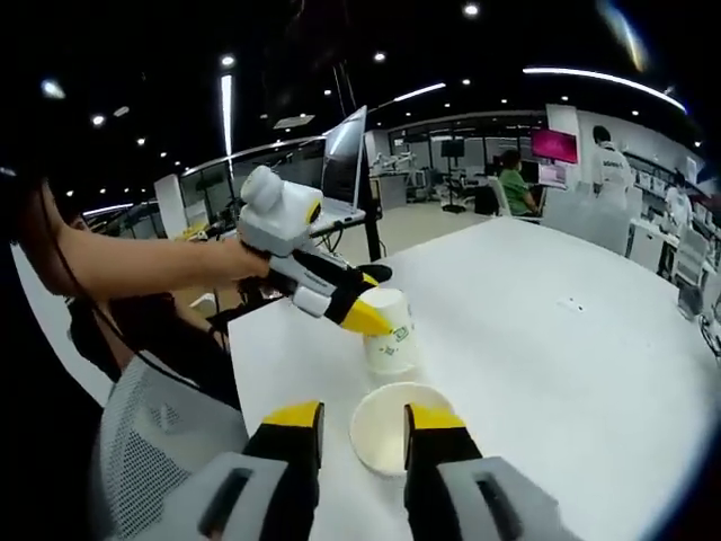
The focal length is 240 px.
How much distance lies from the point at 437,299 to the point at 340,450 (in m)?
0.332

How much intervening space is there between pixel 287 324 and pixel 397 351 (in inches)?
11.02

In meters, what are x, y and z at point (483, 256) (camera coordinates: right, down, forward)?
(0.346, -0.096, 0.604)

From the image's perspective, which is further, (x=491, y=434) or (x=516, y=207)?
(x=516, y=207)

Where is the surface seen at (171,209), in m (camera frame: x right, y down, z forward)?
(-4.479, -1.932, 4.091)

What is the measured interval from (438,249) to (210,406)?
0.676 m

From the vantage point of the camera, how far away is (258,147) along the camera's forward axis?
181.96 inches

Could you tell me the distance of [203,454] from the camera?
6.70 inches

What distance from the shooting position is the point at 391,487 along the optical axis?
17.6 cm

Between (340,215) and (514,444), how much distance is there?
522 mm

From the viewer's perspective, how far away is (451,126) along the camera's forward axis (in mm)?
3989

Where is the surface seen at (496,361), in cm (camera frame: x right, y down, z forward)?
(19.6, 10.2, 29.4)

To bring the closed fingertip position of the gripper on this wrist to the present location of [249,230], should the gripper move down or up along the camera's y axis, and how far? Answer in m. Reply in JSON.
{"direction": "up", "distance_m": 0.111}

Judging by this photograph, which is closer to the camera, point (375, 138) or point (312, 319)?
point (312, 319)

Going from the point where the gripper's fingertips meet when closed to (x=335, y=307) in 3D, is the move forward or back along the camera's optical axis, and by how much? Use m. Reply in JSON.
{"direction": "forward", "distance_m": 0.090}

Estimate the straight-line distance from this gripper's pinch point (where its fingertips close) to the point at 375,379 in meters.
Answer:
0.193

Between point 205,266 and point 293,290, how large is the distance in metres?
0.103

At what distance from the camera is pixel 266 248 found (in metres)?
0.208

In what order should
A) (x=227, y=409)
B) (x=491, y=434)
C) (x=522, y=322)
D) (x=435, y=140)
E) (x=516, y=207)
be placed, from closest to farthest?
(x=491, y=434) < (x=227, y=409) < (x=522, y=322) < (x=516, y=207) < (x=435, y=140)

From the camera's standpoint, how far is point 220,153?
4.303 metres

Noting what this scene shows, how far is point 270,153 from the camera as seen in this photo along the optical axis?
4.773 meters

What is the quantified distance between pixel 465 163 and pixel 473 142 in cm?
53.5

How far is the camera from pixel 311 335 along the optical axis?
41.8 centimetres

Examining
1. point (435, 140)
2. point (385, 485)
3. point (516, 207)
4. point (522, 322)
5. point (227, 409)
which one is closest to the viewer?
point (385, 485)

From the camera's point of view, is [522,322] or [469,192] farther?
[469,192]

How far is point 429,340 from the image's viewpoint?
14.10 inches

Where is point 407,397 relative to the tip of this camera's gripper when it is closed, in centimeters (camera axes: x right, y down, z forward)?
(2.7, 3.2, 5.2)
